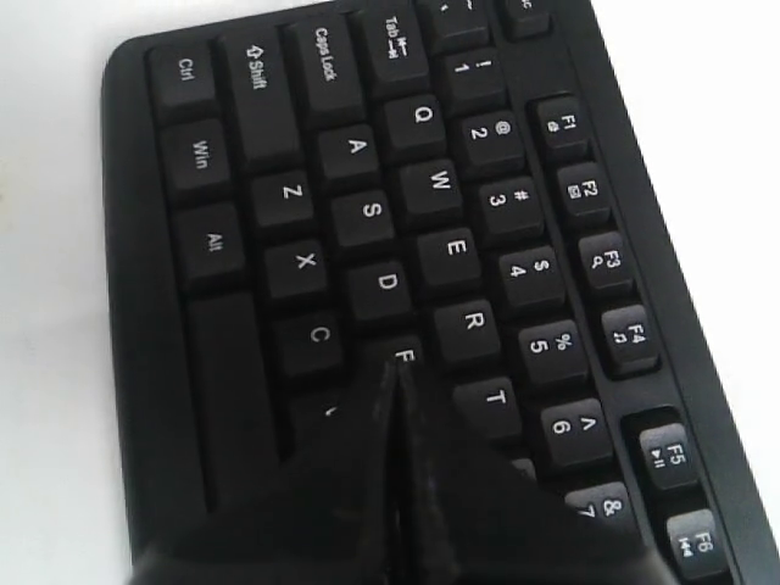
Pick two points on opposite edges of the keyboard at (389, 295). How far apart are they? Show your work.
Actual span: about 14.4 cm
Endpoints: (111, 303), (686, 288)
Span in the image = sqrt((686 - 111)^2 + (303 - 288)^2) = 575 px
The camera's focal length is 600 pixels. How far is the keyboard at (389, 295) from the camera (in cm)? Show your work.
Distance = focal length * actual span / span in the image = 600 * 14.4 / 575 = 15.0 cm
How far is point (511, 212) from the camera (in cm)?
15.1
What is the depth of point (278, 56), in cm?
16.1
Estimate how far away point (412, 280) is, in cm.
14.9
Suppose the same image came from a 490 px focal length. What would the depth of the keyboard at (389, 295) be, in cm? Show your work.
Distance = focal length * actual span / span in the image = 490 * 14.4 / 575 = 12.3 cm
